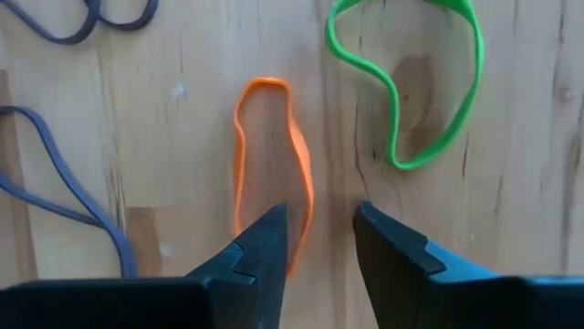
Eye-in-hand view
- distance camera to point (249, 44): 0.10 m
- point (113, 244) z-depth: 0.12 m
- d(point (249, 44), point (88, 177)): 0.08 m
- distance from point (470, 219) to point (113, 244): 0.14 m
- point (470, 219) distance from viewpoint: 0.10 m
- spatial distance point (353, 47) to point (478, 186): 0.06 m
